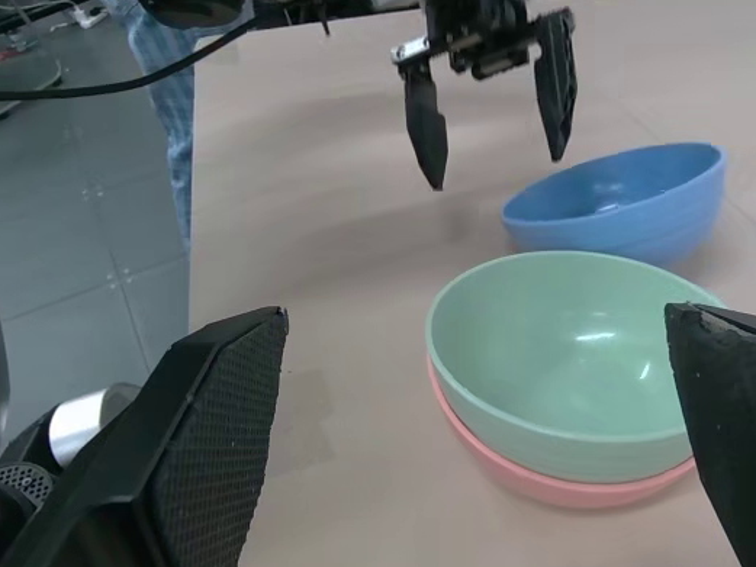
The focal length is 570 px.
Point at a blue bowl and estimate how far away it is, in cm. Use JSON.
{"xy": [643, 203], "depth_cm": 30.3}
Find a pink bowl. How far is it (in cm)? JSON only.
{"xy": [553, 492], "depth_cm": 22.1}
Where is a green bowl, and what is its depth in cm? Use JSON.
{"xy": [546, 344], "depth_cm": 30.0}
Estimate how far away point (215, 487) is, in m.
0.07
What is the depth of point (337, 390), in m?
0.31
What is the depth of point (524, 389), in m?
0.29
